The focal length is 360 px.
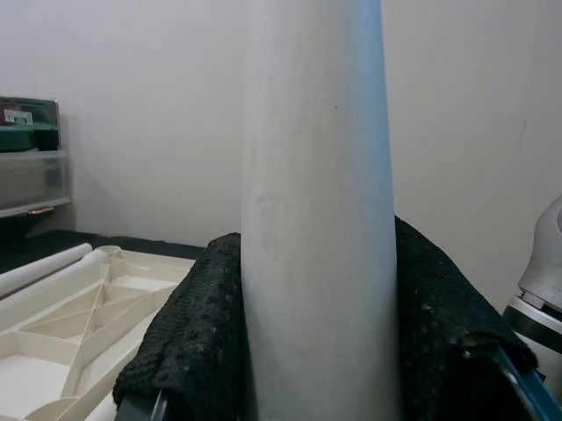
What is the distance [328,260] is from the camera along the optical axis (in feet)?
0.21

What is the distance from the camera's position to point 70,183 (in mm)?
952

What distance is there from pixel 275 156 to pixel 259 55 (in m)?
0.02

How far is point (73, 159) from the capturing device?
0.93 meters

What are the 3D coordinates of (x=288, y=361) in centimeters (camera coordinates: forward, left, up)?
(6.5, -0.1, -2.8)

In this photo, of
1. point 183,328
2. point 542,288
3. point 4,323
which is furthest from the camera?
point 4,323

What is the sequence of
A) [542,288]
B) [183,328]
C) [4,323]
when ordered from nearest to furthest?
[183,328] → [542,288] → [4,323]

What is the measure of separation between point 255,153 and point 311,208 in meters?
0.02

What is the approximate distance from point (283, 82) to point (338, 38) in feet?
0.04

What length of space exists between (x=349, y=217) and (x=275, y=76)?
1.22 inches

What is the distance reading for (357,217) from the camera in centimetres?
6.6

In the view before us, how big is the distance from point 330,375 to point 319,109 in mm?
49

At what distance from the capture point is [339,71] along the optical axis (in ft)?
0.22

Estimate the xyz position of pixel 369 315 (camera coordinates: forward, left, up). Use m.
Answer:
(0.066, -0.016, -0.020)

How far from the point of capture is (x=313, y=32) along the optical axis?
0.220 ft

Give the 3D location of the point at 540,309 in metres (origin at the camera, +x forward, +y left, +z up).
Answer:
(0.284, -0.207, -0.080)

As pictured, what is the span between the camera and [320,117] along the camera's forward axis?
2.61 inches

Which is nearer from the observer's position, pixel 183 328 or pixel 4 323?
pixel 183 328

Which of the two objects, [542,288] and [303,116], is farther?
[542,288]

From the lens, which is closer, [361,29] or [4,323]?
[361,29]

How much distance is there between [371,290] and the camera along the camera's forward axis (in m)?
0.07

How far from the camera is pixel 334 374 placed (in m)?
0.06
